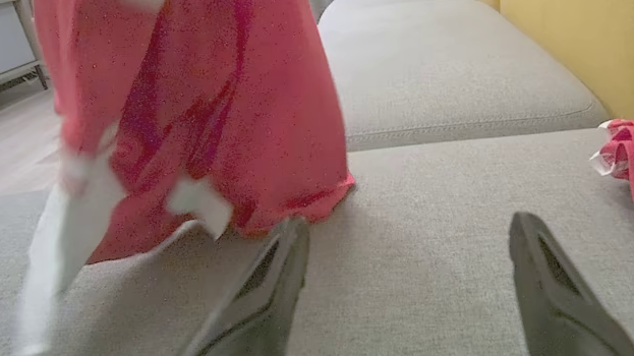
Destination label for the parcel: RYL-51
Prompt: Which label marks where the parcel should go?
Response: RYL-51

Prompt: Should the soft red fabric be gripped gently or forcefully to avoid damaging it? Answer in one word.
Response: Gently

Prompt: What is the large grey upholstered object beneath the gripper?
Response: It is a sofa.

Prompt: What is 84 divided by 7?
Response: 12

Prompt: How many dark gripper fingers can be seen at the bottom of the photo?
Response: Two fingers

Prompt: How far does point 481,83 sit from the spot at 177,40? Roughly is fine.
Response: 51 cm

